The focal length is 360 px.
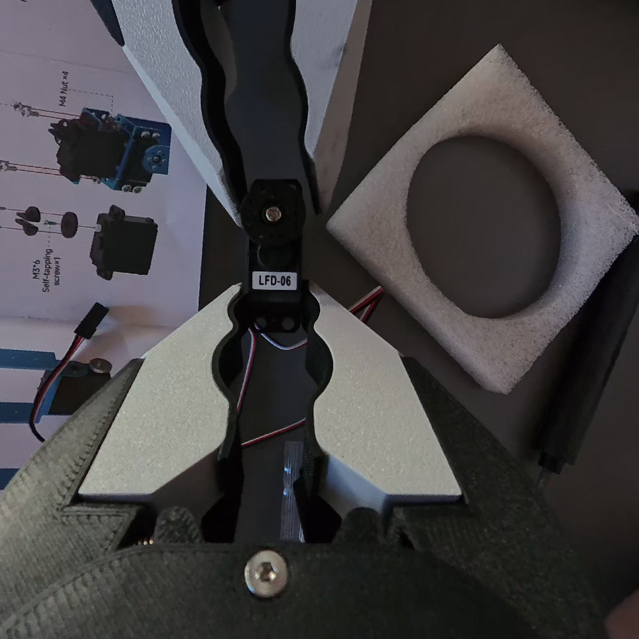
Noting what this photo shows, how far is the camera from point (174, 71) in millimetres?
103

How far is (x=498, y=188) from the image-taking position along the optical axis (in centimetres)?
19.5

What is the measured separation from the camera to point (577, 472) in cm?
20.7

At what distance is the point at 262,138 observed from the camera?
6.31 inches

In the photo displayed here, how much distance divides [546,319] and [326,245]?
0.366 ft

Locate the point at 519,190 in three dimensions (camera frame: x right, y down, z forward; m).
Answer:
(0.099, -0.066, 0.198)

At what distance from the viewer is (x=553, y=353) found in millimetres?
204

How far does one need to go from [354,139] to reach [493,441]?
0.145 m

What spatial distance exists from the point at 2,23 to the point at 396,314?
0.203m

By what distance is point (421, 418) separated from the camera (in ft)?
0.265

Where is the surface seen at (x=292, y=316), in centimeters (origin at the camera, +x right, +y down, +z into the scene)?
(-1.1, -0.1, 12.8)

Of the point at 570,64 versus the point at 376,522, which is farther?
the point at 570,64

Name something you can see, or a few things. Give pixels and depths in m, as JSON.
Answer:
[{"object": "screwdriver", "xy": [605, 327], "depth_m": 0.196}, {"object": "table", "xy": [455, 26], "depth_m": 0.188}, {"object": "servo", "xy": [272, 261], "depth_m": 0.120}, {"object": "foam square", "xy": [487, 224], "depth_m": 0.193}]

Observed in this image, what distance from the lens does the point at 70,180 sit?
0.443 ft

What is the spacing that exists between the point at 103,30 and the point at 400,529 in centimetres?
20.1

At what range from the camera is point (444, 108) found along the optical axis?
17.4cm
